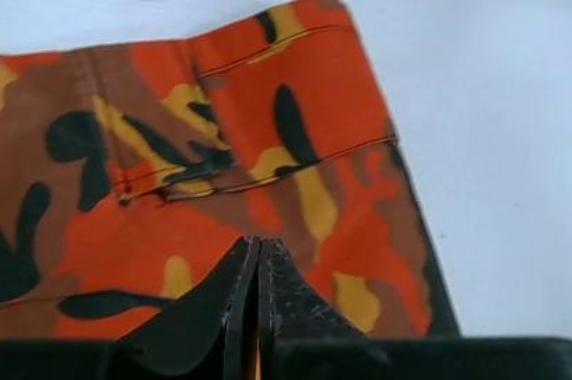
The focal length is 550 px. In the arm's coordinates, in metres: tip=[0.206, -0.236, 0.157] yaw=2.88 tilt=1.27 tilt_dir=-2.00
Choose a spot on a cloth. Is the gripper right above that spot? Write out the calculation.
Cloth: pixel (53, 193)
Where the gripper would land: (157, 295)
Error right in the picture ≈ -0.045 m
Error up in the picture ≈ 0.046 m
Picture right, in the arm's axes = (cos(yaw), sin(yaw)) = (cos(2.88), sin(2.88)) = (-0.966, 0.259)
Picture up, in the arm's axes = (-sin(yaw), cos(yaw)) = (-0.259, -0.966)
Move = error right · picture right + error up · picture up = -0.045 · (-0.966, 0.259) + 0.046 · (-0.259, -0.966) = (0.032, -0.056) m
Goal = tip + move = (0.206, -0.236) + (0.032, -0.056) = (0.238, -0.292) m
Distance to move = √(0.032² + (-0.056)²) = 0.064 m
Lined up (within 0.02 m)? 0.064 ≥ 0.02, so no
